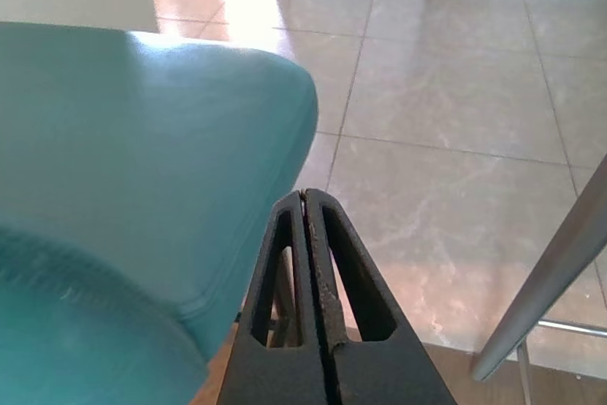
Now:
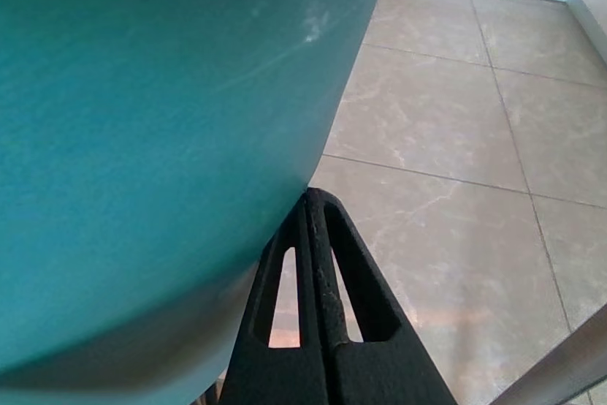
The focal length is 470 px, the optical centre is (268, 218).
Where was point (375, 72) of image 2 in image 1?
[424, 66]
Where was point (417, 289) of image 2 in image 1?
[456, 246]
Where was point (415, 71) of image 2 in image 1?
[463, 62]
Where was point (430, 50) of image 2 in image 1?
[478, 42]
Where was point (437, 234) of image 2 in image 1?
[477, 202]
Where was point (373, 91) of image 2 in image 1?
[421, 83]
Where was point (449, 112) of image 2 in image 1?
[494, 97]
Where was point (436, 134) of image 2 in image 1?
[480, 117]
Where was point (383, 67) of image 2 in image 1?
[432, 61]
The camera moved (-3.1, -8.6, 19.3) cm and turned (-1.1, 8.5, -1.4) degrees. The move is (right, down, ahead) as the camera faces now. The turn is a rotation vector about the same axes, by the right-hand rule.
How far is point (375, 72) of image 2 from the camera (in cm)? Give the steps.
In image 1: (424, 66)
Lens distortion: small
With the camera's turn undone = (424, 66) rotated by (1.1, -8.5, 1.4) degrees = (354, 65)
Shift in x = 354 − 375 = -21 px
Pixels from centre = 354 − 268 = 86 px
Depth = (focal length × move right − pixels from centre × move ahead) / shift = (470 × (-3.1) − 86 × 19.3) / (-21) = (-1457 − 1659.8) / (-21) = -3116.8 / (-21) = 148.4 cm
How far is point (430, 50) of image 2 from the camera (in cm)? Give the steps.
In image 1: (478, 42)
Lens distortion: small
With the camera's turn undone = (478, 42) rotated by (1.1, -8.5, 1.4) degrees = (404, 45)
Shift in x = 404 − 430 = -26 px
Pixels from centre = 404 − 268 = 136 px
Depth = (focal length × move right − pixels from centre × move ahead) / shift = (470 × (-3.1) − 136 × 19.3) / (-26) = (-1457 − 2624.8) / (-26) = -4081.8 / (-26) = 157.0 cm
